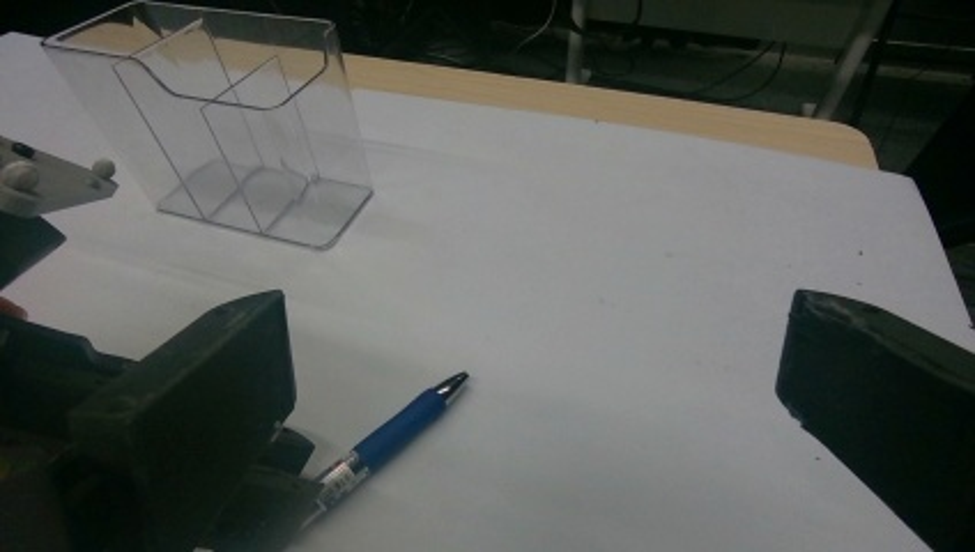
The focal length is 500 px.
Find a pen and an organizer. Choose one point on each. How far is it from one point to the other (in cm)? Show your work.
Pen: pixel (396, 431), depth ~ 19.2 cm
Organizer: pixel (157, 88), depth ~ 22.5 cm
Difference across the image ~ 18.5 cm
Depth difference = 22.5 - 19.2 = 3.3 cm
Total distance = sqrt(difference across the image**2 + depth difference**2) = sqrt(18.5**2 + 3.3**2) = 18.8 cm
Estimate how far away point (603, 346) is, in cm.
22.8
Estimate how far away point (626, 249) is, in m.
0.269
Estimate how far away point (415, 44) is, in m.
1.781
